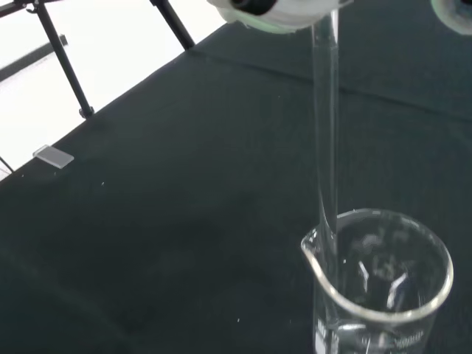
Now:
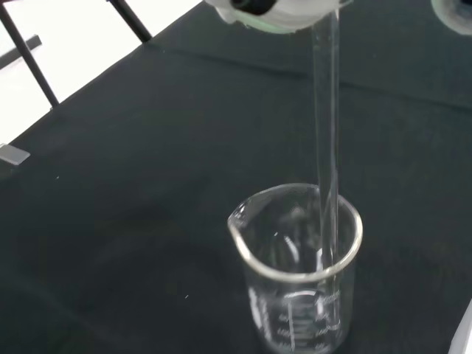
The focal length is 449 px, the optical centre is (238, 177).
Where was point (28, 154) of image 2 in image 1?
[72, 157]
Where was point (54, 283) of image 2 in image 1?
[100, 295]
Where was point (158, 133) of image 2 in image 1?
[204, 143]
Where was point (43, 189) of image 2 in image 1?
[88, 195]
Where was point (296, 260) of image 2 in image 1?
[365, 290]
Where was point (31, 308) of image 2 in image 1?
[76, 320]
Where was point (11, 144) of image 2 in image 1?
[54, 147]
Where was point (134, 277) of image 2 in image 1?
[183, 294]
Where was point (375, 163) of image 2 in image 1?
[434, 187]
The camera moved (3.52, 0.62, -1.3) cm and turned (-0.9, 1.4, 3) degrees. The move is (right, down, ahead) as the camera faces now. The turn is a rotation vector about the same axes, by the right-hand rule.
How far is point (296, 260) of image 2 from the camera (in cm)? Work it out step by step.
Same point in image 1: (365, 290)
Lens distortion: small
Corrected for the turn = (365, 290) rotated by (0.9, -1.4, -3) degrees = (358, 275)
Disparity in x = 358 − 296 = 62 px
Pixels from centre = 358 − 238 = 120 px
Depth = (focal length × move right − pixels from centre × move ahead) ÷ disparity = (449 × 3.52 − 120 × (-1.3)) ÷ 62 = (1580.48 − (-156)) ÷ 62 = 1736.48 ÷ 62 = 28.0 cm
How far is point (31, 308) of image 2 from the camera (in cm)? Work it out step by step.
Same point in image 1: (76, 320)
Lens distortion: small
Corrected for the turn = (76, 320) rotated by (0.9, -1.4, -3) degrees = (72, 322)
Disparity in x = 72 − 31 = 41 px
Pixels from centre = 72 − 238 = -166 px
Depth = (focal length × move right − pixels from centre × move ahead) ÷ disparity = (449 × 3.52 − (-166) × (-1.3)) ÷ 41 = (1580.48 − 215.8) ÷ 41 = 1364.68 ÷ 41 = 33.3 cm
